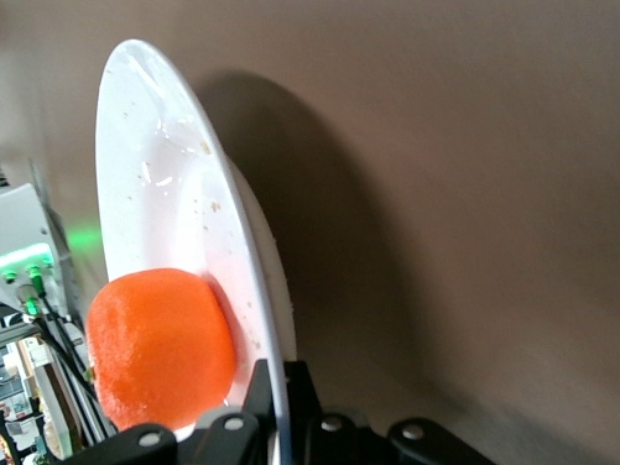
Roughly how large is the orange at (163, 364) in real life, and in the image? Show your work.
Actual size: about 7.1 cm
Edge pixels: (145, 270), (176, 427)
Apparent size = sqrt((176 - 145)^2 + (427 - 270)^2) = 160 px
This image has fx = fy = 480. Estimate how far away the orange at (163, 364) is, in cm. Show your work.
Depth = focal length * actual size / apparent size = 480 * 7.1 / 160 = 21.3 cm
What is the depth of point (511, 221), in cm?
11.5
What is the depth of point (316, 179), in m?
0.171
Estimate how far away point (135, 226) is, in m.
0.269
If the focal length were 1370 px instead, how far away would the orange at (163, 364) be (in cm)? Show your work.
Depth = focal length * actual size / apparent size = 1370 * 7.1 / 160 = 60.8 cm
